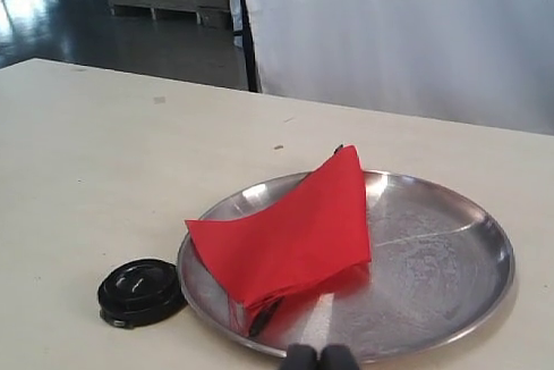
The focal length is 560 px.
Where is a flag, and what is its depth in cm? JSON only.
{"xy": [288, 236], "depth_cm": 45.2}
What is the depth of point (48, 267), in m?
0.471
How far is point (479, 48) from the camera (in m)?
1.056
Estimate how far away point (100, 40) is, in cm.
438.4
